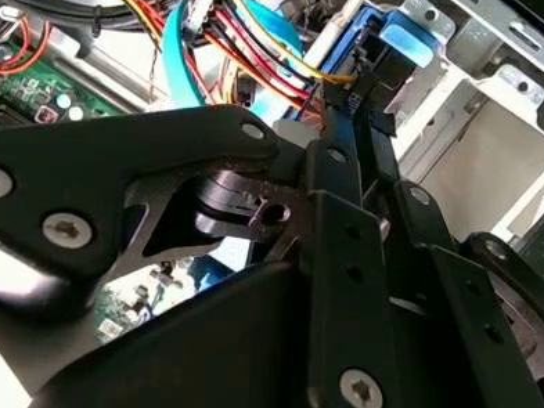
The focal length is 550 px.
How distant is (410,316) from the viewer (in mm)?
92

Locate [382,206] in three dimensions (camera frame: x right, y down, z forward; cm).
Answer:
(2.6, 0.1, 12.6)

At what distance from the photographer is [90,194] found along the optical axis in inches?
3.09

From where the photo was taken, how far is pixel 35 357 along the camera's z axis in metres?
0.069

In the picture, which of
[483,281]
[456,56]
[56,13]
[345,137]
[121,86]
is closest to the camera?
[483,281]

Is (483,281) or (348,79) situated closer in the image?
(483,281)

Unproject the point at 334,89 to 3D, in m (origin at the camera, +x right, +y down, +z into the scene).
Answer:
(0.019, -0.034, 0.159)

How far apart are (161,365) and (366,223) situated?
45mm

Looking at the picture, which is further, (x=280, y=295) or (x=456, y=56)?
(x=456, y=56)

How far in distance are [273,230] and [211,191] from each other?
15mm

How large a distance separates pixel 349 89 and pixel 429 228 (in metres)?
0.066

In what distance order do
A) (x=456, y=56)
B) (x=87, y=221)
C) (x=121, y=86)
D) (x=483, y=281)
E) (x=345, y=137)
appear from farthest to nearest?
(x=121, y=86) → (x=456, y=56) → (x=345, y=137) → (x=483, y=281) → (x=87, y=221)

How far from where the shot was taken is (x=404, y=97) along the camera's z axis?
175 millimetres

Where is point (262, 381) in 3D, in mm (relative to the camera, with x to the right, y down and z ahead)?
(-1, 22, 71)

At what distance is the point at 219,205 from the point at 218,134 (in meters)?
0.015

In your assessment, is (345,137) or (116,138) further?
(345,137)

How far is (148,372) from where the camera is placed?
66mm

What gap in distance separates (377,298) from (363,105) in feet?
0.278

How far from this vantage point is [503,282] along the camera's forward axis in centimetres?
11.2

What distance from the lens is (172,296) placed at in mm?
374

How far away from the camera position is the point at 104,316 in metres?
0.384

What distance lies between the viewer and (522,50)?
0.487 feet

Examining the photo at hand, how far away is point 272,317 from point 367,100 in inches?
3.84
